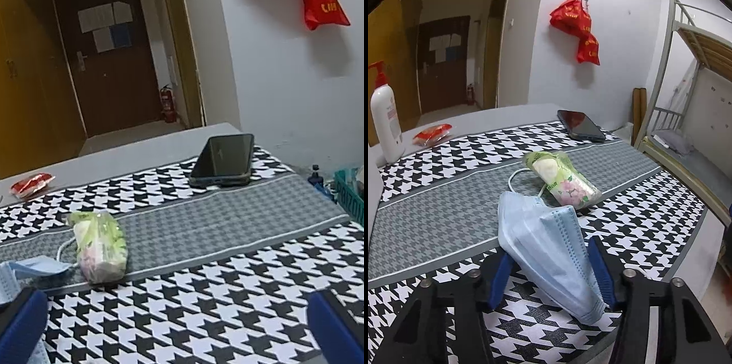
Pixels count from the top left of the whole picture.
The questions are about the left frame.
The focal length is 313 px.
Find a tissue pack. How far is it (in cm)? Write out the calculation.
Pixel: (100, 246)
Edges: (76, 252), (125, 239)
Span in pixels = sqrt((125 - 76)^2 + (252 - 239)^2) = 51 px
Actual span: about 4.6 cm
Depth = focal length * actual span / span in pixels = 313 * 4.6 / 51 = 28.2 cm
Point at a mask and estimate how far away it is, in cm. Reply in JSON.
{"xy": [8, 282], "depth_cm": 19.8}
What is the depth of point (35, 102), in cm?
225.4
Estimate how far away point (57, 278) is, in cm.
27.8
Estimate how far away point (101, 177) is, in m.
0.484
